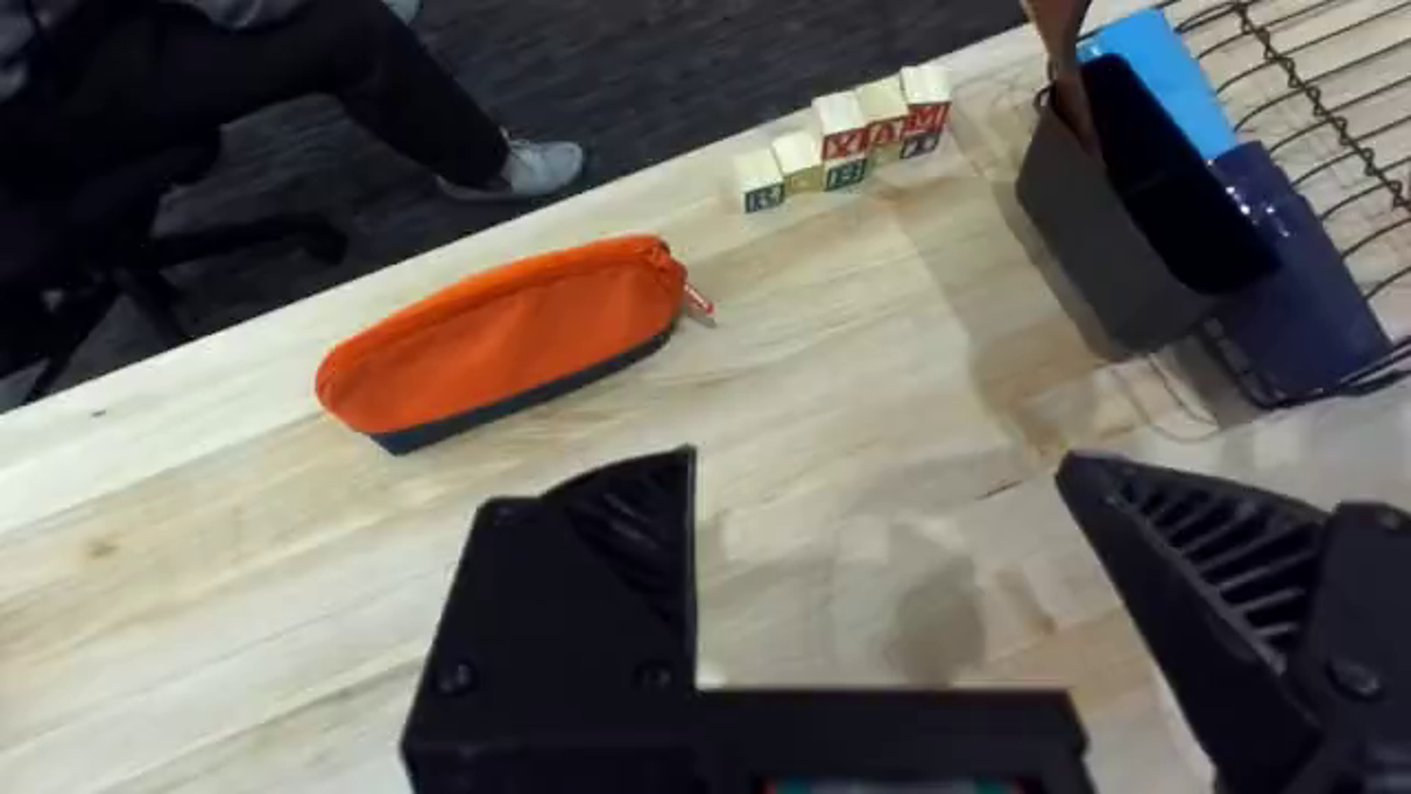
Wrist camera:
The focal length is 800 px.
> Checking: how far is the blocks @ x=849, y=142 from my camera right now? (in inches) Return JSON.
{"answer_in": 21.5}
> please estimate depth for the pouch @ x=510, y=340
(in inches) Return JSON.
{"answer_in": 19.3}
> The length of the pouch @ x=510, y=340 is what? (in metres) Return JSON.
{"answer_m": 0.234}
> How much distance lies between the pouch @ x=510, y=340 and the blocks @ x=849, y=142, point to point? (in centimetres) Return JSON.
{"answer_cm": 26.5}
